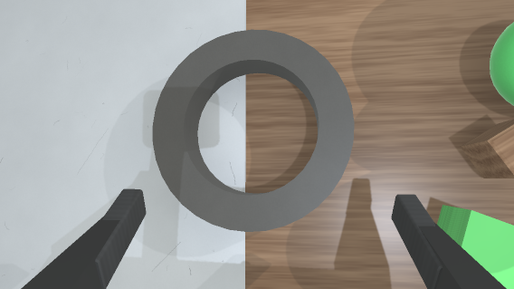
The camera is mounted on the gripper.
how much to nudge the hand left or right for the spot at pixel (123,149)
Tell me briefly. It comes to 9.5 cm to the left.
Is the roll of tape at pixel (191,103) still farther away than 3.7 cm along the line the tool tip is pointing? Yes.
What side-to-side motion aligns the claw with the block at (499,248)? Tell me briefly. 10.3 cm to the right.
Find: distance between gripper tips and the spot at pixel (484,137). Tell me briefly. Distance is 11.9 cm.
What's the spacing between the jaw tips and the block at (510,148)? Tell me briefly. Something like 11.8 cm.
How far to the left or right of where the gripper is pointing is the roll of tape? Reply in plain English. Roughly 4.6 cm to the left for the roll of tape.
